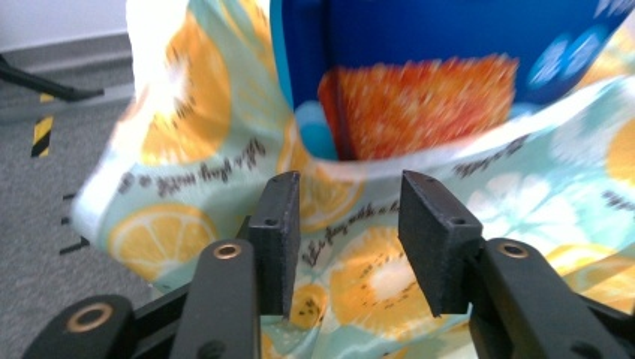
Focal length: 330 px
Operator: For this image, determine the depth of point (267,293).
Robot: 0.077 meters.
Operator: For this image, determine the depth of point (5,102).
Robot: 1.129 meters.
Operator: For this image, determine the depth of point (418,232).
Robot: 0.090 meters.
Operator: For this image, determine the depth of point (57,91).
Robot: 1.089 meters.
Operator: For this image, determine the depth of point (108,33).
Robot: 1.272 meters.
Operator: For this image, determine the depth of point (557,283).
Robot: 0.058 meters.
